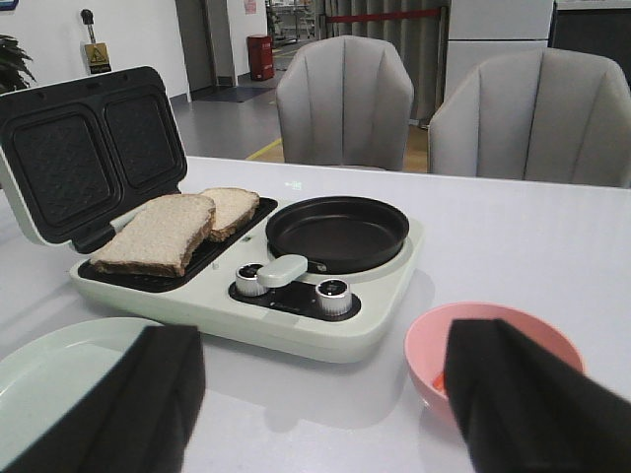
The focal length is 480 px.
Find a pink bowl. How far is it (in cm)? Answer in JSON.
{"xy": [426, 339], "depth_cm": 41.9}
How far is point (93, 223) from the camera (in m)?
0.573
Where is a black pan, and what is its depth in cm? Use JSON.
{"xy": [345, 234], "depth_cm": 58.3}
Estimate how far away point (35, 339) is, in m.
0.523
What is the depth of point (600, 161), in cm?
112.4
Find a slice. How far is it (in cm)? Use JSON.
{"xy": [156, 245], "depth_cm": 52.9}
